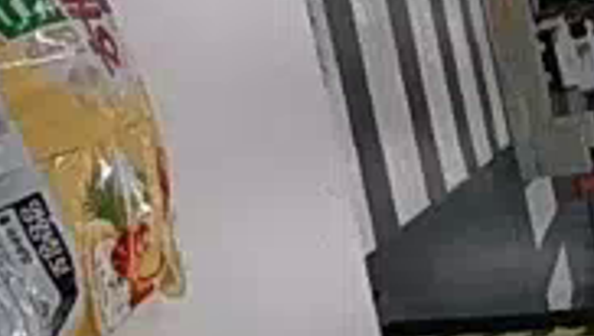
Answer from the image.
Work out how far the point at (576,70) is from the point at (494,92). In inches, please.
127.6 in.

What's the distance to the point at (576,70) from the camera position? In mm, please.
8656 mm.

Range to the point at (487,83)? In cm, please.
568.9 cm.

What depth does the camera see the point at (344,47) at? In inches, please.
116.0 in.

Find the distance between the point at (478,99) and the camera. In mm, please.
5297 mm.

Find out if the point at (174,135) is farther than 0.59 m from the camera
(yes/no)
No.

